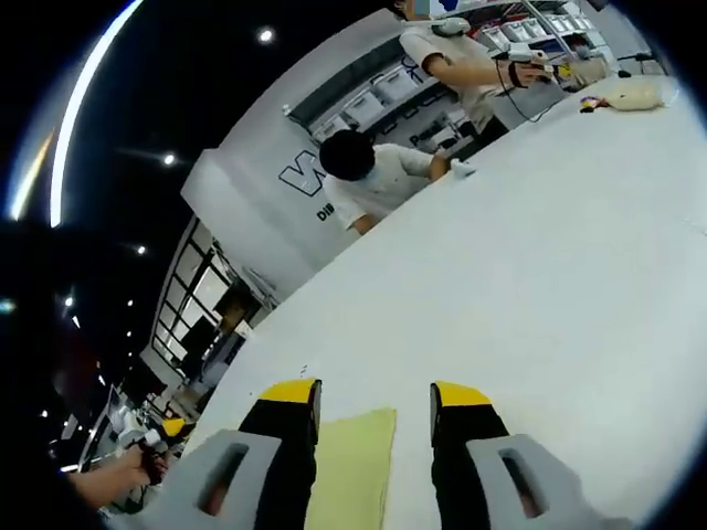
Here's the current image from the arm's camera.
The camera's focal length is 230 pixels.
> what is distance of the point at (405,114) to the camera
About 193 cm
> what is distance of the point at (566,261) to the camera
About 15 cm
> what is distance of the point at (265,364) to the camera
About 53 cm
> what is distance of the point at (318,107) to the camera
About 180 cm
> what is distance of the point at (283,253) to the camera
About 245 cm
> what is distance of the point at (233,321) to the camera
About 217 cm
